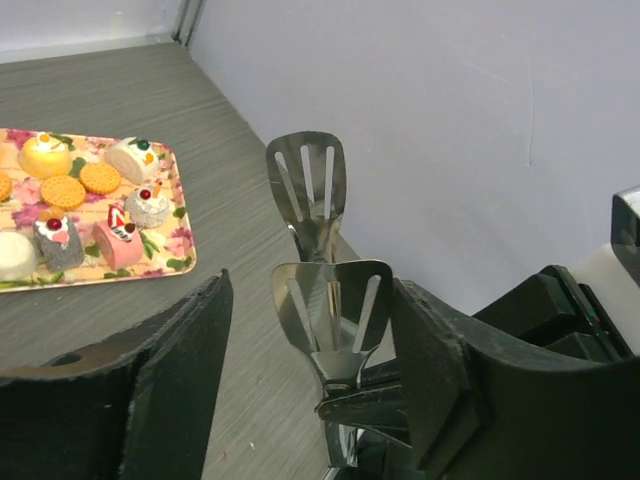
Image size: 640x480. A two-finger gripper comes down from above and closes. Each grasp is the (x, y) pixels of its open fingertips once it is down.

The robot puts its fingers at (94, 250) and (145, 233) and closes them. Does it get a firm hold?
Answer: Yes

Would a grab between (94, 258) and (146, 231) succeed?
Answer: Yes

